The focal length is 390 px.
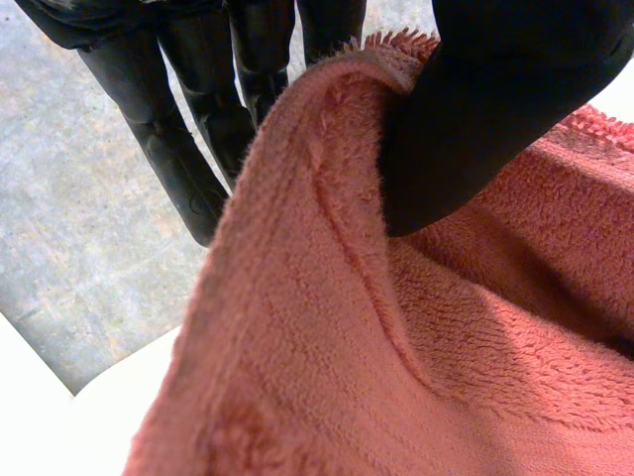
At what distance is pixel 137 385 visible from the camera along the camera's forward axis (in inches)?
20.25

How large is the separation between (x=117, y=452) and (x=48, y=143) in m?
0.423

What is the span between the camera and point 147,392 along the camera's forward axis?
0.482 m

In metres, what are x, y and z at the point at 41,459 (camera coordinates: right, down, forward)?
(-0.330, 0.261, 0.461)

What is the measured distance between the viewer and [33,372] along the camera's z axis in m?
0.540

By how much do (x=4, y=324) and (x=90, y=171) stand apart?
24.7 cm

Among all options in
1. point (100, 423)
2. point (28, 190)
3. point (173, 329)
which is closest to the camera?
point (100, 423)

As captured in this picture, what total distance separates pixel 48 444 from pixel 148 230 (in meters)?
0.307

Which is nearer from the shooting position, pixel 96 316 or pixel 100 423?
pixel 100 423

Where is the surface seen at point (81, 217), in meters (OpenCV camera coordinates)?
(-0.351, -0.035, 0.573)

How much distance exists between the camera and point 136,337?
2.053 feet

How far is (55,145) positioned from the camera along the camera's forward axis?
54.7cm

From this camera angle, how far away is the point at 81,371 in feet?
1.992

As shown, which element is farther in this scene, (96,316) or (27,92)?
(96,316)

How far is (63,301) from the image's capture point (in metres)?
0.585

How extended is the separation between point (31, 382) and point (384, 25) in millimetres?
768

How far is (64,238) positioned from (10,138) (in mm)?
151

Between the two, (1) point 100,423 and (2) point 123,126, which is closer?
(1) point 100,423

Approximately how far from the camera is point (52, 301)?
58.0 cm

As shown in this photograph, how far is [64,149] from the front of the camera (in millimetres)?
551

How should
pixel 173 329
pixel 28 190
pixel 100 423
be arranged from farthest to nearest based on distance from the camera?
pixel 173 329 > pixel 28 190 > pixel 100 423

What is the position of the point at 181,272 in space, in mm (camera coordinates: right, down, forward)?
(-221, 50, 631)

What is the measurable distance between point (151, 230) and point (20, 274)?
0.624 ft
